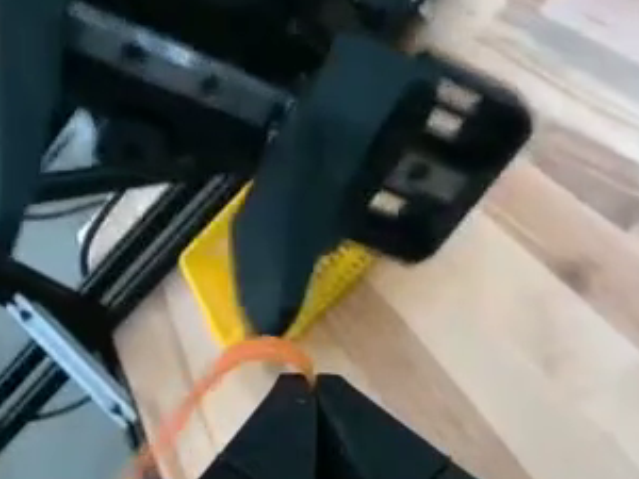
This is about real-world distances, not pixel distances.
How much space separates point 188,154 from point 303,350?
1.118 ft

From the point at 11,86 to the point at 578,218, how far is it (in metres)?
0.388

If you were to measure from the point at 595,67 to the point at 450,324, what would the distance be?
197 millimetres

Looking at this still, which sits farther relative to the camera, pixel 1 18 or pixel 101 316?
pixel 101 316

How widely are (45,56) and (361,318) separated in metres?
0.398

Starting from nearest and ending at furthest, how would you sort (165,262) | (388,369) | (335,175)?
(335,175)
(388,369)
(165,262)

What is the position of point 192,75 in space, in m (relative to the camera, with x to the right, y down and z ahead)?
(-0.032, -0.041, 0.173)

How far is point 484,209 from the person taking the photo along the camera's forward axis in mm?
484

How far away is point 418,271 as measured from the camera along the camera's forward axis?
490mm

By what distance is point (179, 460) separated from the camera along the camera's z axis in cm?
53.3

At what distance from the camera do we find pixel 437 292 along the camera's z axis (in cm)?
47.3

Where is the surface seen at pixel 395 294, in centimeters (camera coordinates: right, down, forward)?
(5.2, 3.9, 49.1)

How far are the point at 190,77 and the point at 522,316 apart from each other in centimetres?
31.2

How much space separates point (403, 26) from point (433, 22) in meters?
0.025

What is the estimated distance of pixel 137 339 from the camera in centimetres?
63.8

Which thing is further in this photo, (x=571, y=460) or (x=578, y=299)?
(x=578, y=299)

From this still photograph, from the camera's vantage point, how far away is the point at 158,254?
0.655 metres

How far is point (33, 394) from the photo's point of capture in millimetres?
674

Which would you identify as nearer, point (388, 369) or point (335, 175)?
point (335, 175)

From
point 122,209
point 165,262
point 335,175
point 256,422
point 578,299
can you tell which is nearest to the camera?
point 256,422

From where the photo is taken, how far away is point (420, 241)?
210mm

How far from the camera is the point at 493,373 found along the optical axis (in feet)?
1.387

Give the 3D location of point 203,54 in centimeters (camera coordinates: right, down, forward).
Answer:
(-2.9, -4.5, 17.0)
